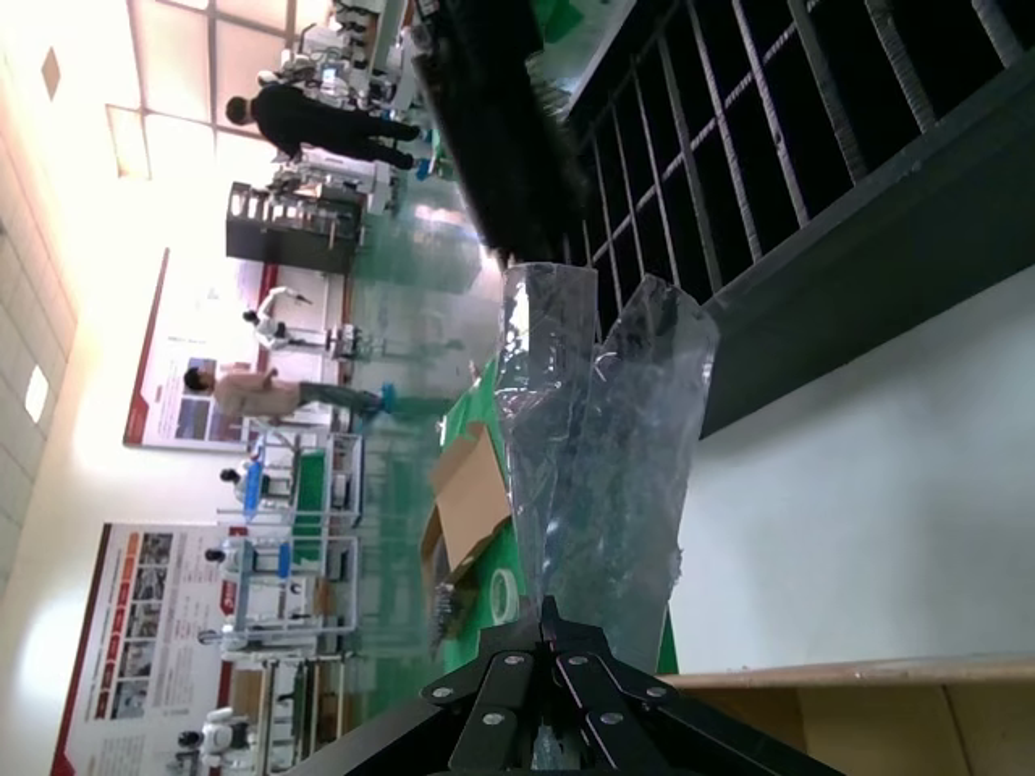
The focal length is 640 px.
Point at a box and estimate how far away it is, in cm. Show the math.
Location: (473, 508)
Edge pixels: (458, 578), (480, 423)
Size in pixels = √((480 − 458)² + (578 − 423)²) = 157 px
Real size ≈ 30.2 cm
Depth = focal length × real size / size in pixels = 640 × 30.2 / 157 = 123.1 cm
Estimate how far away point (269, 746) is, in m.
5.787
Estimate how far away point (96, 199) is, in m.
7.448
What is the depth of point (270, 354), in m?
7.804
